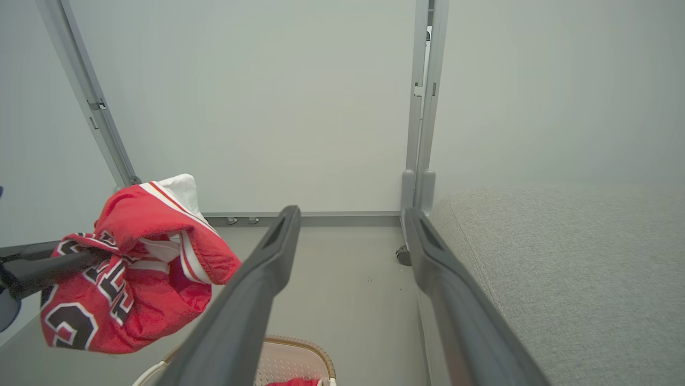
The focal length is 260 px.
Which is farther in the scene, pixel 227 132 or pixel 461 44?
pixel 227 132

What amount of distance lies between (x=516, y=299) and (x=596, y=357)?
0.262ft

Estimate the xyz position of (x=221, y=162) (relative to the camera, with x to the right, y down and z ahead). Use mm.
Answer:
(-404, -98, 880)

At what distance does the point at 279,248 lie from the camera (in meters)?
0.09

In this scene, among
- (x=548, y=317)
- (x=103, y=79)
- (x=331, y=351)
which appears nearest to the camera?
(x=548, y=317)

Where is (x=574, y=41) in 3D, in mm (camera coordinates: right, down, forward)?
(610, -393, 654)

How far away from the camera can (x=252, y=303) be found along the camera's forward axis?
7.0 cm

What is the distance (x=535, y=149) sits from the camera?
78.8cm

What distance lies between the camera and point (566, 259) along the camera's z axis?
302mm

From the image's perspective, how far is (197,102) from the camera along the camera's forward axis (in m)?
0.79

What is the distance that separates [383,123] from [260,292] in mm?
772

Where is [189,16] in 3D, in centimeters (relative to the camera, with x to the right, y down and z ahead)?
(-41.1, -47.2, 68.7)

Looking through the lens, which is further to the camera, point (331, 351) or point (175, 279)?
point (331, 351)

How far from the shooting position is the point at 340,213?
944 mm

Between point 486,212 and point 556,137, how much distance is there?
57.2 cm

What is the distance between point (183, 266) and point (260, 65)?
0.66 meters

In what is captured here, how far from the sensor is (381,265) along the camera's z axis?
800 mm

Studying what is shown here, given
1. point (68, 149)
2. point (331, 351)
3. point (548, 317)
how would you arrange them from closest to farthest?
point (548, 317), point (331, 351), point (68, 149)

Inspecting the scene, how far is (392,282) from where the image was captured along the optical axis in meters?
0.74

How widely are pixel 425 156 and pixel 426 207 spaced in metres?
0.17

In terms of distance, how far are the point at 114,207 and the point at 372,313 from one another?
581 mm

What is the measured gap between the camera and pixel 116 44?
0.72m

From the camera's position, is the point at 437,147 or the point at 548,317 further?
the point at 437,147
